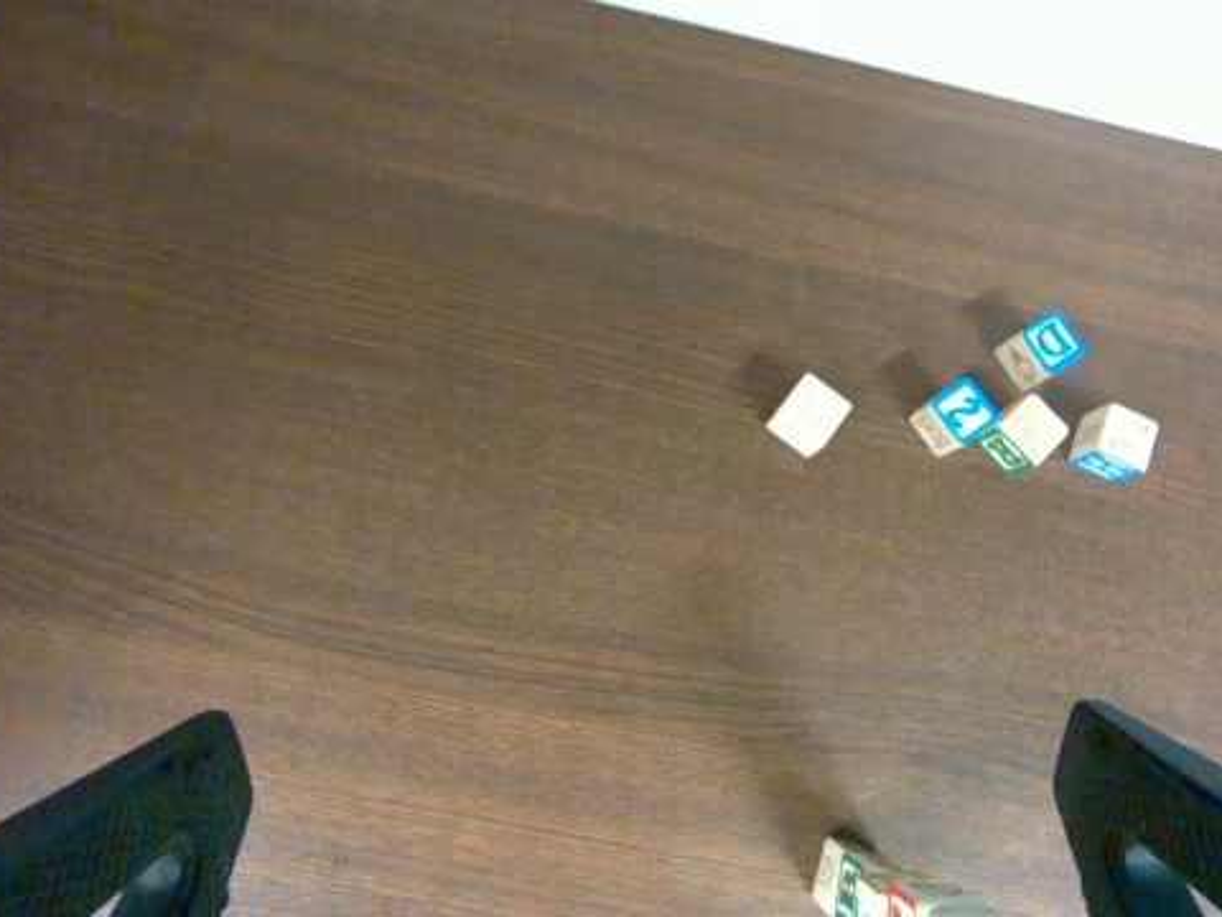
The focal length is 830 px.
the lone block near (810, 413) - width:
3.3 centimetres
Distance (the green-faced block near (1019, 434), the lone block near (810, 413)):
11.9 centimetres
distance camera to the lone block near (810, 413):
44.4 centimetres
sensor-to-green-faced block near (1019, 434) distance:
45.5 centimetres
